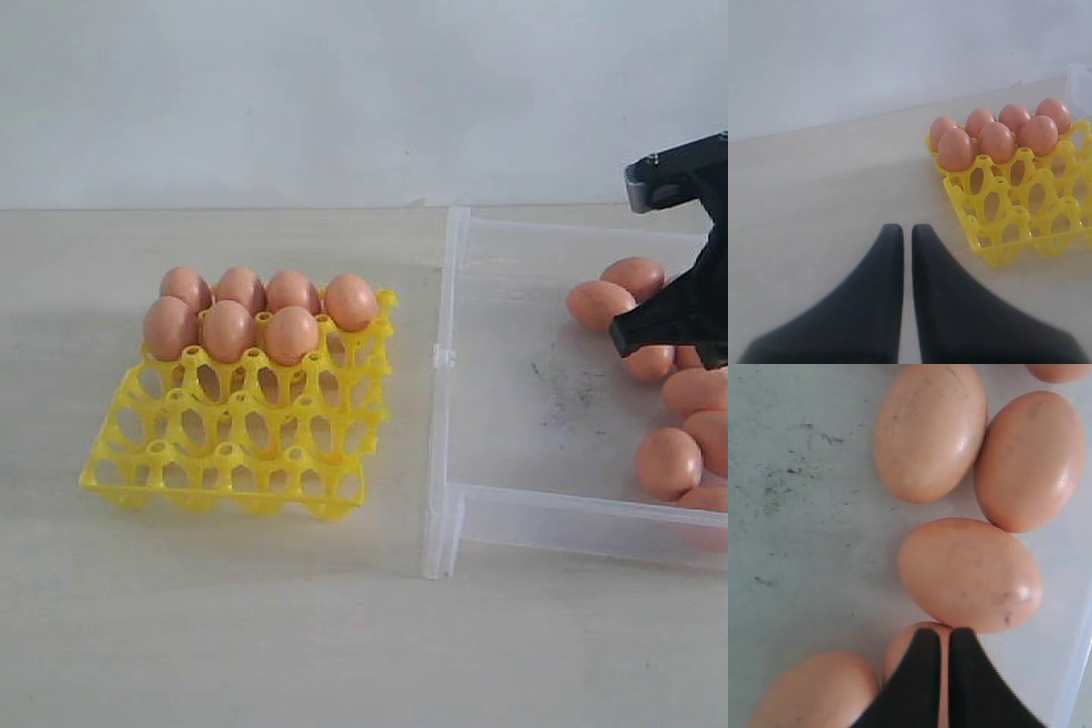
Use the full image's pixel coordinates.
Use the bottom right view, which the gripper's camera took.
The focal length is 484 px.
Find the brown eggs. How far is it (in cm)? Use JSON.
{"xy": [970, 575], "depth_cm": 17.5}
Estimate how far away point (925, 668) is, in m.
0.094
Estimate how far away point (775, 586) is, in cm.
19.8
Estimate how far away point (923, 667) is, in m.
0.094
